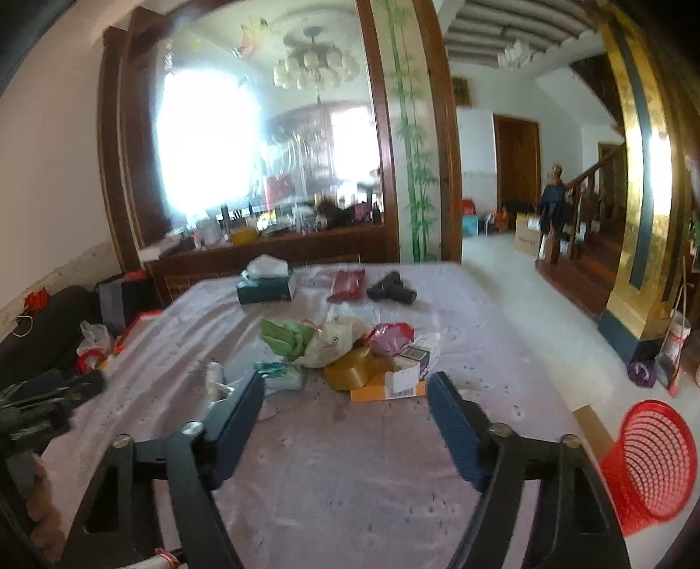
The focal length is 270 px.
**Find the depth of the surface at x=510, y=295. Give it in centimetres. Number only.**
209.8

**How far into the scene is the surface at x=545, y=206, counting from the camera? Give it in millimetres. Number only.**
2106

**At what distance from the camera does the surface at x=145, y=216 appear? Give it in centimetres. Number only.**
108.8

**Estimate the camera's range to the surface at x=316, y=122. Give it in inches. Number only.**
93.8

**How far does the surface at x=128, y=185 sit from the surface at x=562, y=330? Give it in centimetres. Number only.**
294.6

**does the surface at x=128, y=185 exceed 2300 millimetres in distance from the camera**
no

